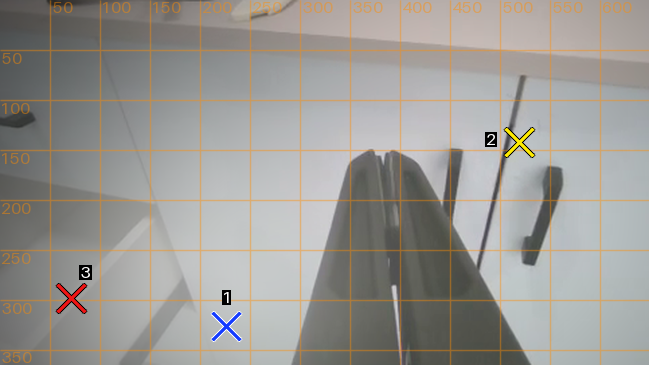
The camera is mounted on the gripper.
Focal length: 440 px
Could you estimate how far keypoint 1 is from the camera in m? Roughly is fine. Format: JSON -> {"value_m": 0.70}
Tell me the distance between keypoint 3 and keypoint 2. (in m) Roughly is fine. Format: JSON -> {"value_m": 0.49}
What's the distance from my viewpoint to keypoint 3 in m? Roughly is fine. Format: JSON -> {"value_m": 0.50}
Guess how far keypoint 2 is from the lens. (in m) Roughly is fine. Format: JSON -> {"value_m": 0.36}
